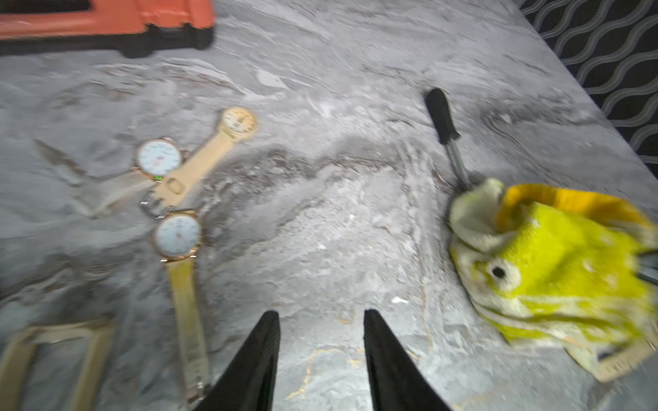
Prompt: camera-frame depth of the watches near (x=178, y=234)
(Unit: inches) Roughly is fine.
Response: about 7 inches

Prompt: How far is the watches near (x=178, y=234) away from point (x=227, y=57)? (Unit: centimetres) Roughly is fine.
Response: about 19 centimetres

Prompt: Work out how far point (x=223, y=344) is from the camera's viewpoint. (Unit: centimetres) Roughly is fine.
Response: about 16 centimetres

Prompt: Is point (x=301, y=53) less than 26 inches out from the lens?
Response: yes

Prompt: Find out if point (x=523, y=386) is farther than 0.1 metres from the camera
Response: yes

